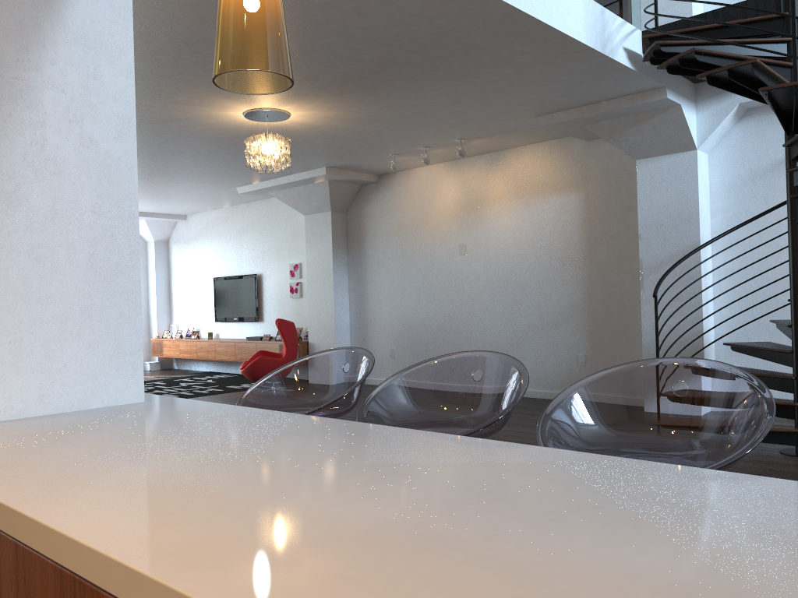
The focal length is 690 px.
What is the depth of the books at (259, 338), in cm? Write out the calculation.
Opposite edges: (246, 338), (272, 337)
Actual size ≈ 44.7 cm
Size in pixels = √((272 - 246)² + (338 - 337)²) = 26 px
Depth = focal length × actual size / size in pixels = 690 × 44.7 / 26 = 1186.3 cm
